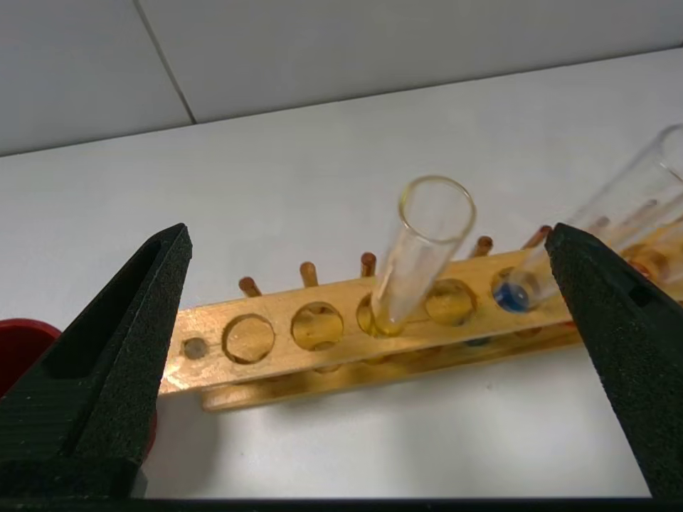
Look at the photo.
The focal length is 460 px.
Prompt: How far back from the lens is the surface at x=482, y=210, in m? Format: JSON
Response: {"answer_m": 0.318}

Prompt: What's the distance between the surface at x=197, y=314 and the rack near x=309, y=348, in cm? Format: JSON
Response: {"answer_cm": 5.2}

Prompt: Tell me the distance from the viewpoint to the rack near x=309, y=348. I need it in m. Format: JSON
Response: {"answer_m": 0.197}

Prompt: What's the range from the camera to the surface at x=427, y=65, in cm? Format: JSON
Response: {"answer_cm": 34.7}

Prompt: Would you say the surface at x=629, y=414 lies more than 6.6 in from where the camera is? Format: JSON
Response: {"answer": false}

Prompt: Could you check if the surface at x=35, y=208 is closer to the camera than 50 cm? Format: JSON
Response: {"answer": true}

